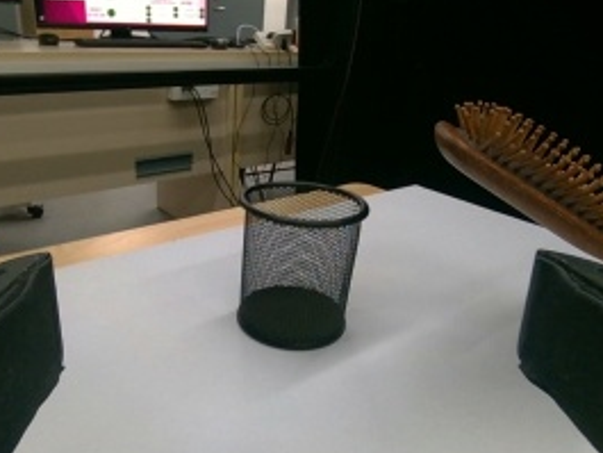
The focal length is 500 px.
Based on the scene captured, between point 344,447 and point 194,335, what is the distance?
13.6cm

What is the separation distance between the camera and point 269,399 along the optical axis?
0.299 metres

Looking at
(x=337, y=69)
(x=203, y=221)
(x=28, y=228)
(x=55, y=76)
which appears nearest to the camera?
(x=203, y=221)

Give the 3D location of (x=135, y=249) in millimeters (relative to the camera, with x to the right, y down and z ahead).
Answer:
(-177, 24, 507)

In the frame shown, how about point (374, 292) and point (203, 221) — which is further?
point (203, 221)

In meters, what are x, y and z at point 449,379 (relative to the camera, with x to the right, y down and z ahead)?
(0.097, 0.102, 0.340)

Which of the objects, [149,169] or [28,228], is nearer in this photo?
[149,169]

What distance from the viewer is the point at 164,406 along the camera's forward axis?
0.282 m

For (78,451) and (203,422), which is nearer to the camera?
(78,451)

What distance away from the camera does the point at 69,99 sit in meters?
1.330

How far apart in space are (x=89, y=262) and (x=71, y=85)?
75.8 cm

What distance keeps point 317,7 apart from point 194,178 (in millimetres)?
803

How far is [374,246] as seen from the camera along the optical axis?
53.4 cm

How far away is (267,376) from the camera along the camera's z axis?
12.54 inches

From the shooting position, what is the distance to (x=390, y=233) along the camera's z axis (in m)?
0.574

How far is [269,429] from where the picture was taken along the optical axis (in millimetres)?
277

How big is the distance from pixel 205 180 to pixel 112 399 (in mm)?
1649

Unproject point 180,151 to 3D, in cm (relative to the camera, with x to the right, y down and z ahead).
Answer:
(-41.1, -25.4, 164.3)

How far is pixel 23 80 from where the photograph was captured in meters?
0.971

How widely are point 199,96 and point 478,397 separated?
4.736 feet

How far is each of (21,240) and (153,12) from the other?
99.3 centimetres

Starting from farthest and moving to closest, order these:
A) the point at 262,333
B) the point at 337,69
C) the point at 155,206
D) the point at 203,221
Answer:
the point at 155,206, the point at 337,69, the point at 203,221, the point at 262,333

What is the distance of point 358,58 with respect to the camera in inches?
60.64
